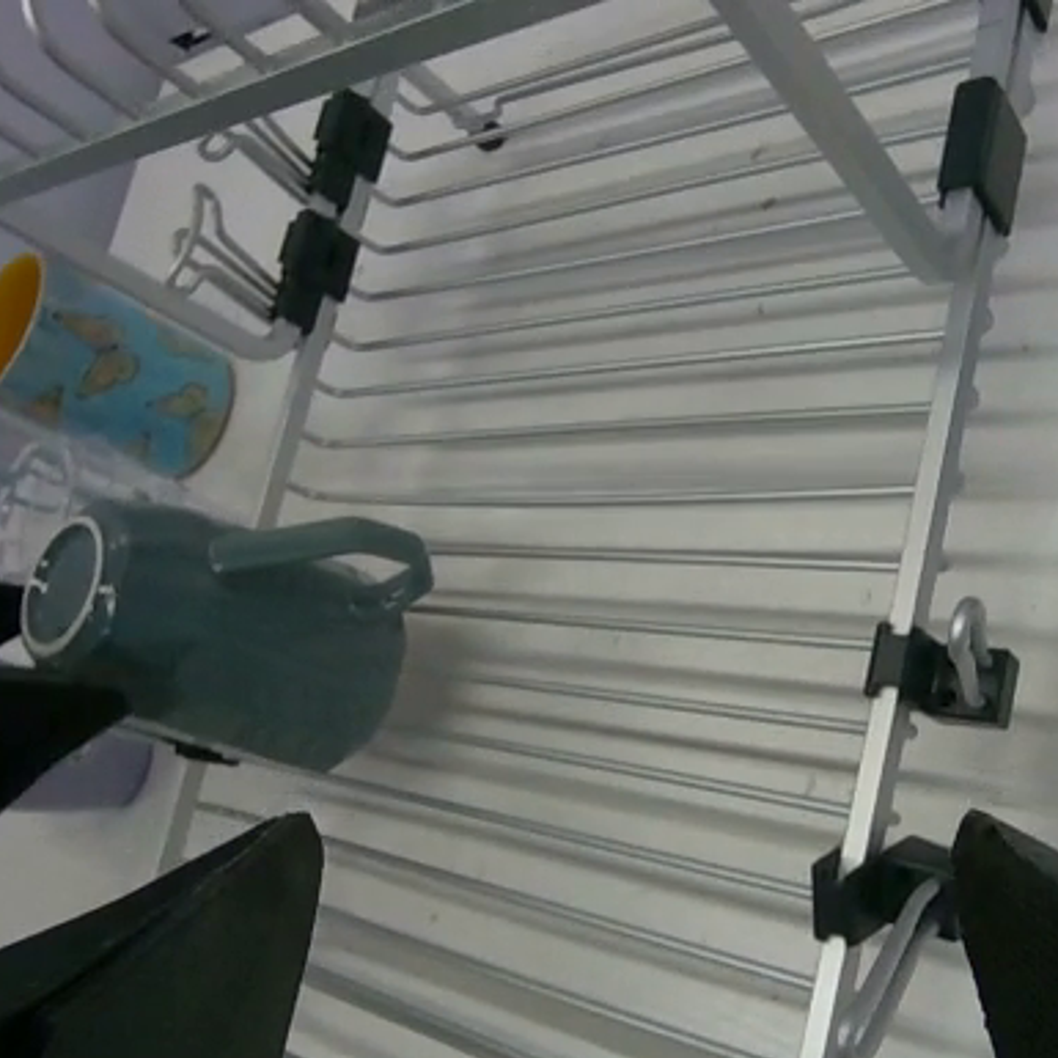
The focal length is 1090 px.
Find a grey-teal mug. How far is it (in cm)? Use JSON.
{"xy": [243, 638], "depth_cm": 35.2}
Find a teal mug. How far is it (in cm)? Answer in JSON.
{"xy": [59, 350], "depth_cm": 53.7}
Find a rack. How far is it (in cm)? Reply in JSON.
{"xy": [652, 342], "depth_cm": 44.1}
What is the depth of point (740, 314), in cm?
41.8
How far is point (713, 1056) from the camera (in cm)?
34.8
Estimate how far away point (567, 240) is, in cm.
48.6
